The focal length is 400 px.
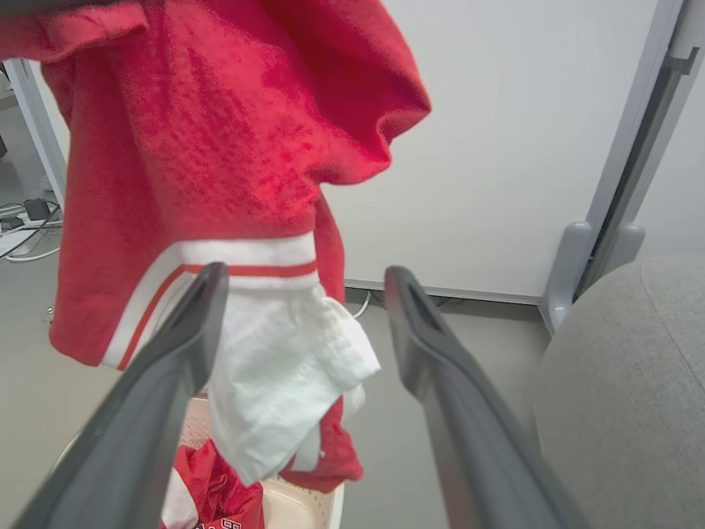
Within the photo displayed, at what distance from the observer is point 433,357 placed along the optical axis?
8.1 centimetres

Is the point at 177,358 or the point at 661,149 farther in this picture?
the point at 661,149

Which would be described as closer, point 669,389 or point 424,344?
point 424,344

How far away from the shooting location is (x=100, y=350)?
5.78 inches

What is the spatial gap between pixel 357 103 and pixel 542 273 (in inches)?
27.53

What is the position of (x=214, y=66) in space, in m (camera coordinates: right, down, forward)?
(-0.042, -0.061, 0.115)

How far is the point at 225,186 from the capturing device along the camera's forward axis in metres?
0.12

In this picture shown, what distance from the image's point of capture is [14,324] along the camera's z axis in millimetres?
788

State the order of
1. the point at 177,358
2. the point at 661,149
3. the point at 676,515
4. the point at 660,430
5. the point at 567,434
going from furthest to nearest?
1. the point at 661,149
2. the point at 567,434
3. the point at 660,430
4. the point at 676,515
5. the point at 177,358

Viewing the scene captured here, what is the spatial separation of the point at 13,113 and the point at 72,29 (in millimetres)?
2885

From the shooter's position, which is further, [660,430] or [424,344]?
[660,430]

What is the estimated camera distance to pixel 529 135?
1.987 feet

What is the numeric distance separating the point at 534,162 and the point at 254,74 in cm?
60.2

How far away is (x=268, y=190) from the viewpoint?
0.12 metres

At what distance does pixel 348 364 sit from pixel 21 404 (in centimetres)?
79.2

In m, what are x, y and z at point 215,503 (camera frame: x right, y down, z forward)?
(-0.164, 0.287, 0.460)

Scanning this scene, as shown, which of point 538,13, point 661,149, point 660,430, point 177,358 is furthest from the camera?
point 661,149

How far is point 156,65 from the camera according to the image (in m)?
0.11

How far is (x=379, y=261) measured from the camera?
769mm

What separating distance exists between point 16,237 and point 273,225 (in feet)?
4.42

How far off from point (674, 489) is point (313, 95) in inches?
12.93

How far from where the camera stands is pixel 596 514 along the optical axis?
0.33 meters

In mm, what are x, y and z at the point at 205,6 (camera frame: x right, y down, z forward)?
(-46, -81, 116)
